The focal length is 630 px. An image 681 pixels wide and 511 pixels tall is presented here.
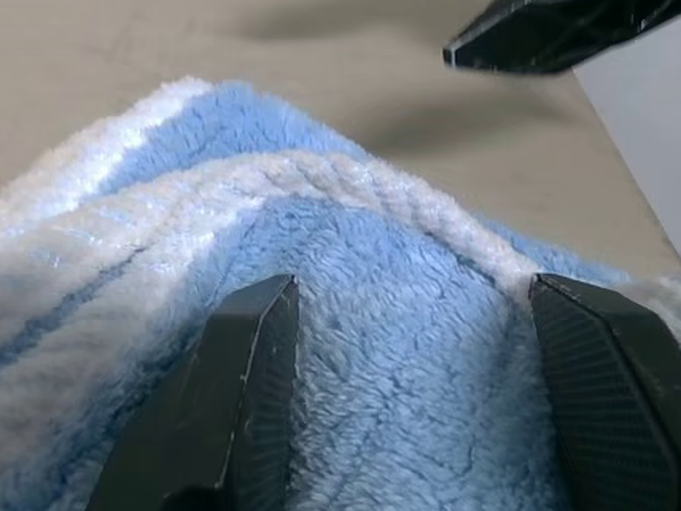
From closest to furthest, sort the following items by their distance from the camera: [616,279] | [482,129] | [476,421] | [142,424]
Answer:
[142,424] → [476,421] → [616,279] → [482,129]

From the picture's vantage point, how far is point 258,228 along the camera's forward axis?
11.1 cm

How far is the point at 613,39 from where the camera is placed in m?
0.128

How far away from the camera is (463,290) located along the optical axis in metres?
0.109

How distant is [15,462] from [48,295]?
2.4 centimetres

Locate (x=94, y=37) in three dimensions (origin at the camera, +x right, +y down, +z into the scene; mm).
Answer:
(-74, -66, 190)

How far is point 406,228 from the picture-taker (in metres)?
0.118

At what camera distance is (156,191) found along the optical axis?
10.7 cm

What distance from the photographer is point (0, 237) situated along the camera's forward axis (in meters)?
0.094

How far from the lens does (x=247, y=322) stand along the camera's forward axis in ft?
0.246

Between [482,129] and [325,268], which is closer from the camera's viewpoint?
[325,268]

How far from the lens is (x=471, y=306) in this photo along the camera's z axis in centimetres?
10.6

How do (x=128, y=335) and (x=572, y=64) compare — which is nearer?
(x=128, y=335)

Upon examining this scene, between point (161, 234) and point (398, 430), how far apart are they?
0.047 meters

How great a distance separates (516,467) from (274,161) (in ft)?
0.224

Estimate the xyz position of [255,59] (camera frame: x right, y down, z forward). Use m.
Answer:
(-0.027, -0.062, 0.199)

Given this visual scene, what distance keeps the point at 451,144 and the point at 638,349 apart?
0.124 meters

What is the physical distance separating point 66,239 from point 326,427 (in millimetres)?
47

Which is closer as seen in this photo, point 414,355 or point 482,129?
point 414,355

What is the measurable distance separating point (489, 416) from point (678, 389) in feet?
0.101

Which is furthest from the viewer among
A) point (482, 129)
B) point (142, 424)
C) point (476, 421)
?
point (482, 129)

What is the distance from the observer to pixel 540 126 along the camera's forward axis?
7.90 inches

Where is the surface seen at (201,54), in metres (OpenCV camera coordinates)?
(-0.043, -0.063, 0.196)
